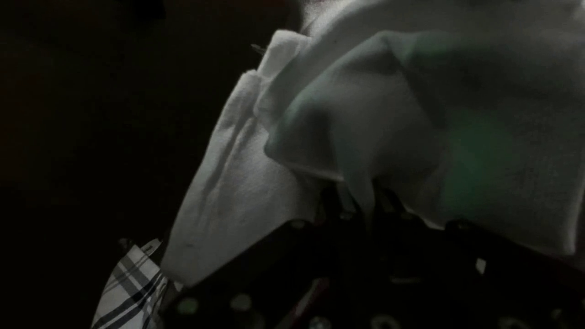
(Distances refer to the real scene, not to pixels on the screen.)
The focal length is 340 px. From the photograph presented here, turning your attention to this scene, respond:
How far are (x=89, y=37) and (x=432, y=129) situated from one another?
0.997 metres

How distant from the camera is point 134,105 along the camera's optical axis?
3.123 feet

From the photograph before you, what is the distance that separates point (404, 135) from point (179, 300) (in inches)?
4.18

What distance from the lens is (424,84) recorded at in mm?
137

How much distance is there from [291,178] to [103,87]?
3.081ft

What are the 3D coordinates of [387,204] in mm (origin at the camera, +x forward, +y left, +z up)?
(142, -40, -17)

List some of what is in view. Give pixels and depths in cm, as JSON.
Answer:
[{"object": "white towel", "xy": [366, 105], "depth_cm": 13.7}]

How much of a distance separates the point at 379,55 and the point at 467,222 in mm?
73

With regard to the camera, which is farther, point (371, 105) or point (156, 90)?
point (156, 90)

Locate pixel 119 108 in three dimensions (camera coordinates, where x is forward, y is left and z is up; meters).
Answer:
(0.948, 0.490, 0.161)

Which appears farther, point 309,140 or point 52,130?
point 52,130

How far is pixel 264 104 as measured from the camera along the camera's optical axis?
16.2 centimetres

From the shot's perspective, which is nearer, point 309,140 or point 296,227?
point 296,227

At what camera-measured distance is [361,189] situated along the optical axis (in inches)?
5.48

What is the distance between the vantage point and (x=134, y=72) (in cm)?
92.1

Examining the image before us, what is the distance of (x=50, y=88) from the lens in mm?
889

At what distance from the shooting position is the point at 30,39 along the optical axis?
85.2cm

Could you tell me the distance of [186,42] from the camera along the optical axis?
0.909 meters
